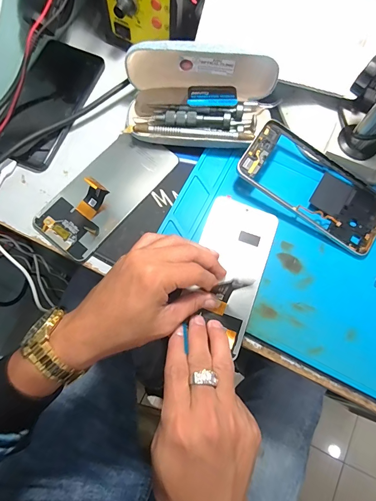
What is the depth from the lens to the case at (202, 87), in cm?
34.7
